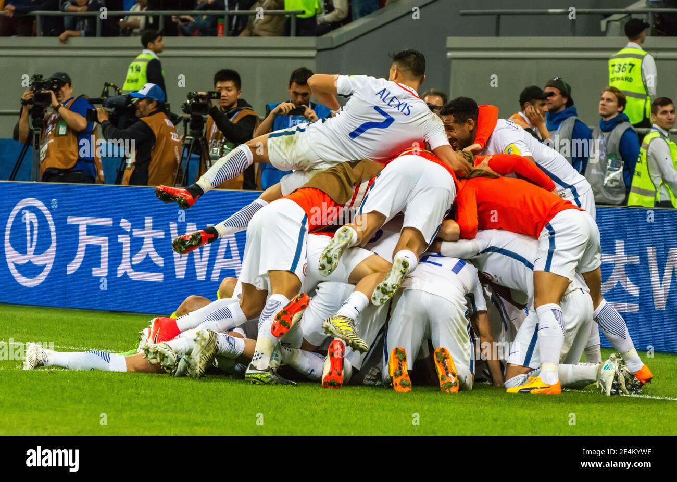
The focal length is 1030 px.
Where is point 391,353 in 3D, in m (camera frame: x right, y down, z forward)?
(0.35, 0.74, 6.84)

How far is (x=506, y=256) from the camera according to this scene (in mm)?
7250

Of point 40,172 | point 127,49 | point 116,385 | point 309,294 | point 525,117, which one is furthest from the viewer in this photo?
point 127,49

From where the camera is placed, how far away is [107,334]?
30.9 ft

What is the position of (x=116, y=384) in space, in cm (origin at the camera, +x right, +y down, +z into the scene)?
(-134, 87, 623)

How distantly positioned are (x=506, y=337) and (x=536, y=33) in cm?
809

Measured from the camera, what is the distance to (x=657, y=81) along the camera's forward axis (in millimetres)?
13219

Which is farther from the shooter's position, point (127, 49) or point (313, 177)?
point (127, 49)

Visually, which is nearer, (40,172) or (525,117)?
(525,117)

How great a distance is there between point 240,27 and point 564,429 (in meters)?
11.5

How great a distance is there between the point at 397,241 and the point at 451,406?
157 cm

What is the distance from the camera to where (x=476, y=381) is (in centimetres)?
759

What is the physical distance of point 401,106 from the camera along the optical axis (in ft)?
25.1

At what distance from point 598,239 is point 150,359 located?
127 inches

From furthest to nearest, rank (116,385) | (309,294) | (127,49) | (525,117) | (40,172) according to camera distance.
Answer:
(127,49) → (40,172) → (525,117) → (309,294) → (116,385)

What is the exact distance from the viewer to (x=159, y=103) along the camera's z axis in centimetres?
1191

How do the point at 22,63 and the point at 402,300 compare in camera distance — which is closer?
the point at 402,300

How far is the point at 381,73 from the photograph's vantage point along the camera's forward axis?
50.3 feet

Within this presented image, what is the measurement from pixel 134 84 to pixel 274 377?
7.74 meters

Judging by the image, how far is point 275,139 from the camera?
26.3 ft

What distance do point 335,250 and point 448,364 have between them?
3.43 feet

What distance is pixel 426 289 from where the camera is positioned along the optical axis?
269 inches

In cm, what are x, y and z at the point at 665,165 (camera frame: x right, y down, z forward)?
(332, -77, 1051)
